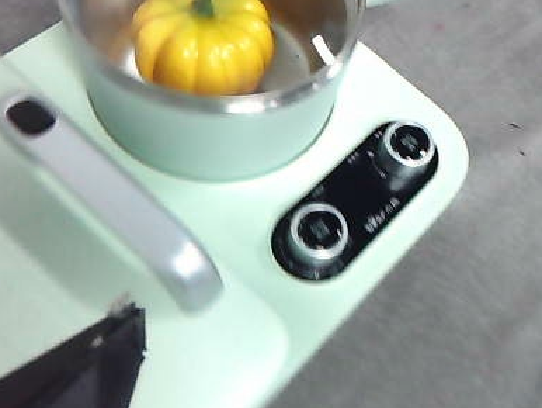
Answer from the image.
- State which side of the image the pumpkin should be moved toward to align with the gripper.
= right
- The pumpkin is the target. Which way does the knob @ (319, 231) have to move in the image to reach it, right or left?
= left
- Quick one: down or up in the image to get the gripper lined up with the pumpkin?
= up
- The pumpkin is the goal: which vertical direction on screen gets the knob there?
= up
